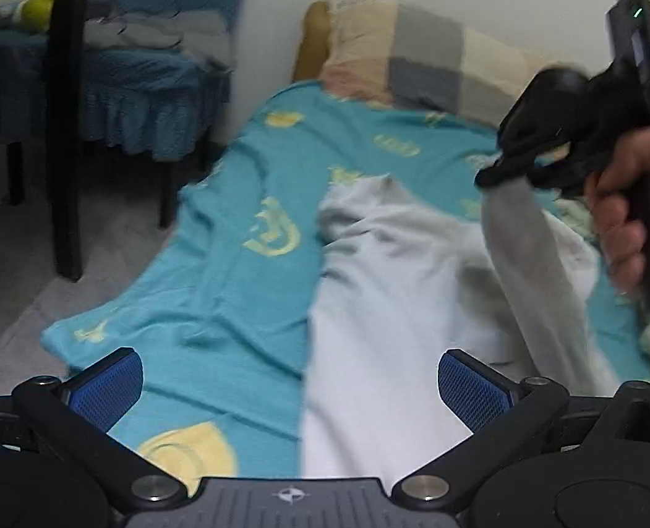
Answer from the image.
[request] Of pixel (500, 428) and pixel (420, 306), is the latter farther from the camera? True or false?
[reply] True.
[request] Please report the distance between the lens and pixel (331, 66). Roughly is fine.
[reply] 0.95 m.
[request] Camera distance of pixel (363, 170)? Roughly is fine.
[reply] 0.62 m.
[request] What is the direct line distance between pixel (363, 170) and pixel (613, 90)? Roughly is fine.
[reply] 0.44 m.
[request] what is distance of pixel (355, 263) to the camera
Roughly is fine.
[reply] 0.36 m.
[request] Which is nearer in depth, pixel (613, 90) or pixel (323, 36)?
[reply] Pixel (613, 90).
